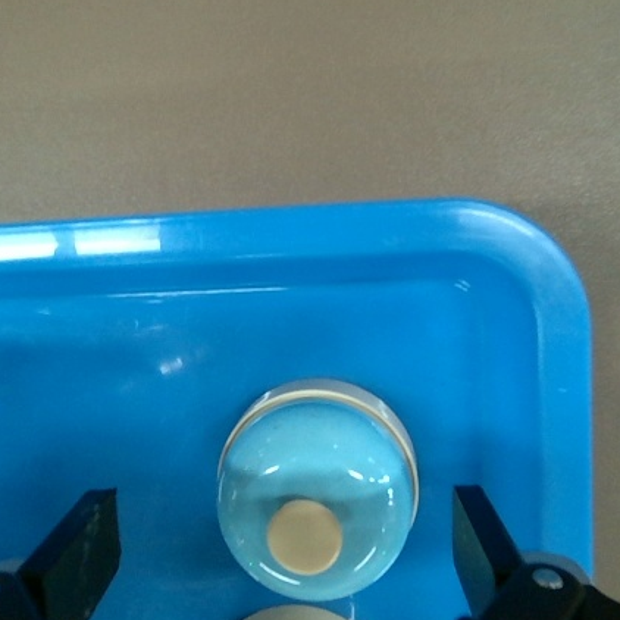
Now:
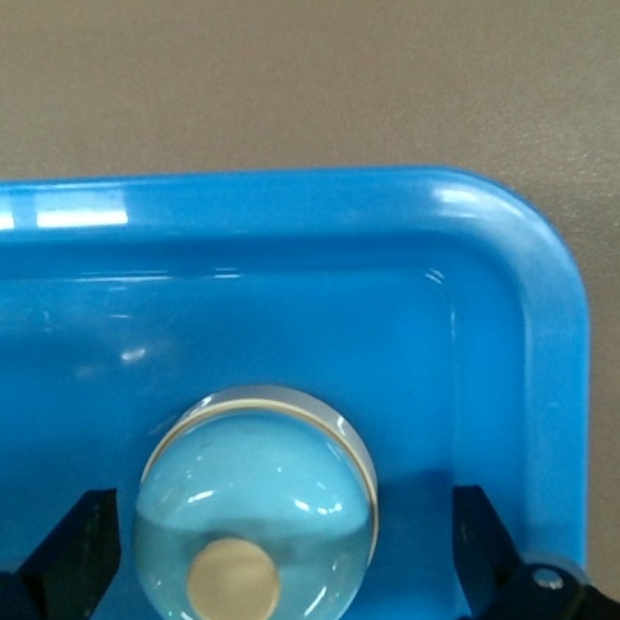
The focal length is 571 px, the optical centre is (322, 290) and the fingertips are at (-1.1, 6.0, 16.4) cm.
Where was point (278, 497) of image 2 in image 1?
[336, 469]
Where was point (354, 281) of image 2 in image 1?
[392, 290]
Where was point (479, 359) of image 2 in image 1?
[501, 354]
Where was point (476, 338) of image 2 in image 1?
[497, 338]
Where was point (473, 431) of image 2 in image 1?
[496, 414]
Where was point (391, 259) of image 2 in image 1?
[424, 272]
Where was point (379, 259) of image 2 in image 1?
[414, 272]
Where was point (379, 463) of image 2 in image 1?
[416, 442]
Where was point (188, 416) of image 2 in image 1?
[256, 406]
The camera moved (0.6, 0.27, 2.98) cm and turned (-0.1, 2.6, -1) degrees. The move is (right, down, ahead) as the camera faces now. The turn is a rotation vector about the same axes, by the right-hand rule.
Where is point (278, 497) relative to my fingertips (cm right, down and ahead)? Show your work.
In image 1: (336, 469)
Lens distortion: small
Without the rotation = (336, 469) rotated by (0.1, -2.6, 1) degrees = (307, 468)
Parallax in x = 307 − 278 = 29 px
Pixels from centre = 307 − 322 = -15 px
Depth = (focal length × move right − pixels from centre × move ahead) ÷ parallax = (571 × 0.6 − (-15) × 2.98) ÷ 29 = (342.6 − (-44.7)) ÷ 29 = 387.3 ÷ 29 = 13.4 cm
Right of the camera = (x − centre x) × depth ÷ focal length = (278 − 322) × 13.4 ÷ 571 = -1.0 cm
Down from the camera = (y − centre y) × depth ÷ focal length = (497 − 290) × 13.4 ÷ 571 = 4.9 cm
Offset = (right, down, depth) − fingertips = (-1.0, 4.9, 13.4) − (-1.1, 6.0, 16.4) = (0.1, -1.1, -3.0) cm
Would closing now pinch that exact spot? maybe
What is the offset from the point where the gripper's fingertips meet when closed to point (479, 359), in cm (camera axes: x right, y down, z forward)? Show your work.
In image 1: (501, 354)
Lens distortion: small
Without the rotation = (501, 354) rotated by (0.1, -2.6, 1) degrees = (472, 355)
Parallax in x = 472 − 479 = -7 px, too small to triangulate
Estimated depth ≈ 14.5 cm
Right of the camera = (x − centre x) × depth ÷ focal length = (479 − 322) × 14.5 ÷ 571 = 4.0 cm
Down from the camera = (y − centre y) × depth ÷ focal length = (359 − 290) × 14.5 ÷ 571 = 1.8 cm
Offset = (right, down, depth) − fingertips = (4.0, 1.8, 14.5) − (-1.1, 6.0, 16.4) = (5.1, -4.2, -1.9) cm
Would closing now pinch that exact spot? no
